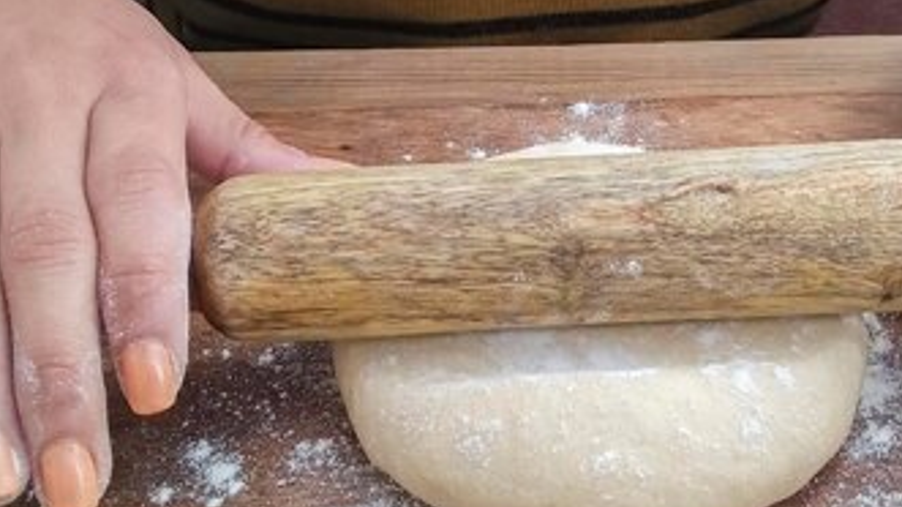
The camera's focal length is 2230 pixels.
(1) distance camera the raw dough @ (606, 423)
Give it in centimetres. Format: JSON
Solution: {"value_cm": 61.0}
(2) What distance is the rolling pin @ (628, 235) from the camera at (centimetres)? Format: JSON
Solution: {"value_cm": 59.9}
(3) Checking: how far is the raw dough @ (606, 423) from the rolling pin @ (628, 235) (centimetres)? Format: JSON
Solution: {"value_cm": 5.3}
